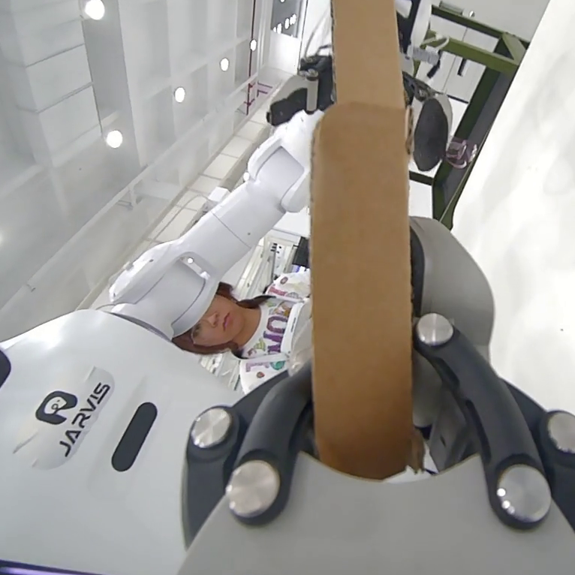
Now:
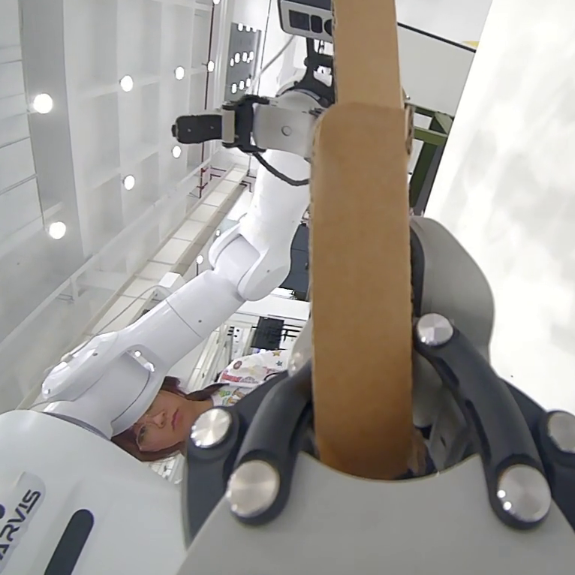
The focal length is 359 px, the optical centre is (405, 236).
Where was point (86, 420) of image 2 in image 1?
[149, 322]
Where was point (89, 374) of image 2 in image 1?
[148, 278]
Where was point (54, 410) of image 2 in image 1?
[120, 311]
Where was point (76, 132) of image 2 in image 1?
[129, 40]
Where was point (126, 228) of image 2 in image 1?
[178, 140]
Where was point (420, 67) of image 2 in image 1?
out of view
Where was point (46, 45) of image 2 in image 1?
out of view
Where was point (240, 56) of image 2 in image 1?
out of view
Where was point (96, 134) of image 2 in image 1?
[147, 43]
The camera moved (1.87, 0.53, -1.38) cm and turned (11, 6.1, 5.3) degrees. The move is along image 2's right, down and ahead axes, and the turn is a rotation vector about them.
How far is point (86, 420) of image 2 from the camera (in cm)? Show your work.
In image 1: (149, 322)
Lens distortion: too large to triangulate
Depth: about 43.4 cm
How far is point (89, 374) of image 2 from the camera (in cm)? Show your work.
In image 1: (148, 278)
Lens distortion: too large to triangulate
Depth: about 46.9 cm
